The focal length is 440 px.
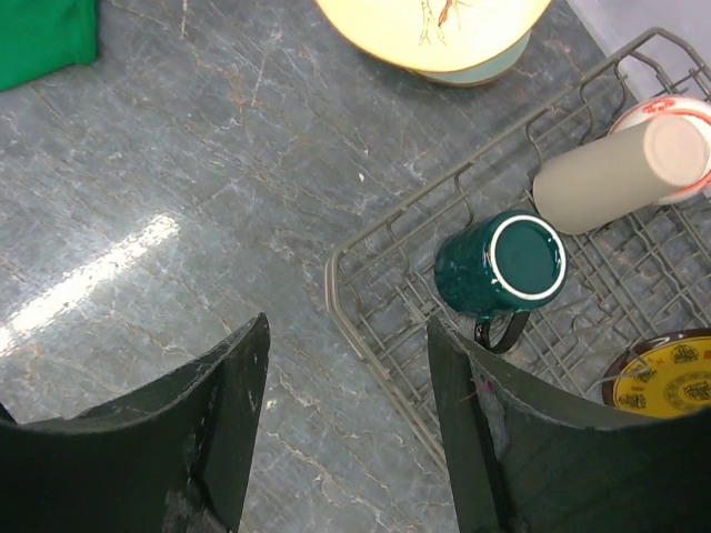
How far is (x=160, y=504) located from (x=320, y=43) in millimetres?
451

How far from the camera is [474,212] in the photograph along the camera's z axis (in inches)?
17.59

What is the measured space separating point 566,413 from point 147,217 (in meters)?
0.377

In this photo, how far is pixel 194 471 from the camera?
0.261 ft

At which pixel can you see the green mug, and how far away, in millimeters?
(500, 261), 340 millimeters

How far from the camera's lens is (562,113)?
49.0 centimetres

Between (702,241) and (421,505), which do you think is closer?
(421,505)

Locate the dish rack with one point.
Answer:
(330,291)

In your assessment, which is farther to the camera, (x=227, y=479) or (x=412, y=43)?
(x=412, y=43)

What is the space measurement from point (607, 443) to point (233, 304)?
1.179 ft

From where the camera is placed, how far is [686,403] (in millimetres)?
388

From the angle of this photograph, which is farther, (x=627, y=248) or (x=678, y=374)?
(x=627, y=248)

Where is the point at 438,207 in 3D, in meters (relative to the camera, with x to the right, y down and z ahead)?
(0.085, -0.061, 0.438)

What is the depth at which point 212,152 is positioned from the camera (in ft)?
1.292

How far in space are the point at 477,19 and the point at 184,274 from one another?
31.3 cm

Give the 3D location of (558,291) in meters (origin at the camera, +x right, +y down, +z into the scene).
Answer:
(0.164, 0.019, 0.347)

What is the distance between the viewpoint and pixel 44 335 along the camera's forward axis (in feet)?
1.126

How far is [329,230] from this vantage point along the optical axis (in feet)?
1.341

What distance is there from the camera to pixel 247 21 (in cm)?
41.9
